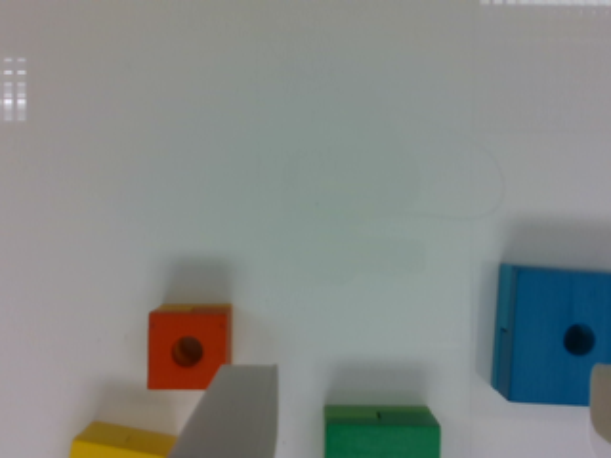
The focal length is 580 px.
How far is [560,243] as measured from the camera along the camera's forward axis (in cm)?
33.2

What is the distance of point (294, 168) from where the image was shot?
12.97 inches

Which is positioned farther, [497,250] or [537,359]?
[497,250]

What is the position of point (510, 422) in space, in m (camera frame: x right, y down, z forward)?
(0.116, 0.111, 0.336)

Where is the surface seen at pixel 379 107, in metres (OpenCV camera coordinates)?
(0.040, -0.067, 0.329)

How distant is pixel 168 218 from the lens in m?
0.330

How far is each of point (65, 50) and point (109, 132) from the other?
0.166 feet

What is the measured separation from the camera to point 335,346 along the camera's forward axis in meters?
0.333

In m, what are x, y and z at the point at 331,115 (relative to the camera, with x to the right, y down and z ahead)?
(0.014, -0.063, 0.329)

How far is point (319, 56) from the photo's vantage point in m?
0.327

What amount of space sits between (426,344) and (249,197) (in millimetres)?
131

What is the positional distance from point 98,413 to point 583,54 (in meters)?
0.338

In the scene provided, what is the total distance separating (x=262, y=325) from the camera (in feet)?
1.092

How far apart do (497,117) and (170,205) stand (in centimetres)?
19.0

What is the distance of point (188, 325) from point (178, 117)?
115 mm

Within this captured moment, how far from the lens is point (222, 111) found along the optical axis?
0.328 meters

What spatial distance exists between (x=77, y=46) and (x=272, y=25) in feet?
0.355

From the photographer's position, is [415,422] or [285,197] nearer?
[415,422]

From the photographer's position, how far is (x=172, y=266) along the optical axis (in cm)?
33.1

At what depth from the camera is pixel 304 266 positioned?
33.2 centimetres
